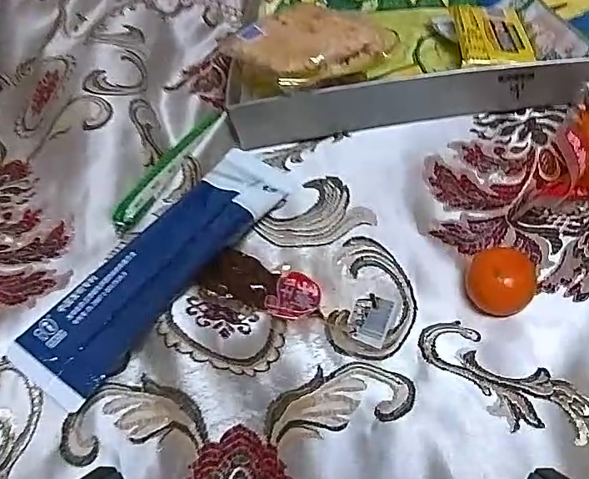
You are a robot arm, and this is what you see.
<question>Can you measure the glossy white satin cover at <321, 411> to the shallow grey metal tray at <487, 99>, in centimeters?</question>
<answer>approximately 23.3 centimeters</answer>
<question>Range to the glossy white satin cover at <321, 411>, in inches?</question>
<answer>approximately 9.9 inches</answer>
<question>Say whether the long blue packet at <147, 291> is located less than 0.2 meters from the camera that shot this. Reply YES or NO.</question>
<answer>NO</answer>
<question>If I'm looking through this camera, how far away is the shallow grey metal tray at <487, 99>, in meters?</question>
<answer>approximately 0.376 meters</answer>
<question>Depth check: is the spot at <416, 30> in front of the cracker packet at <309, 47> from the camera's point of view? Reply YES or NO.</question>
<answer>NO</answer>
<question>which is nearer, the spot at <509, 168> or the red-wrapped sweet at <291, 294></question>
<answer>the red-wrapped sweet at <291, 294></answer>
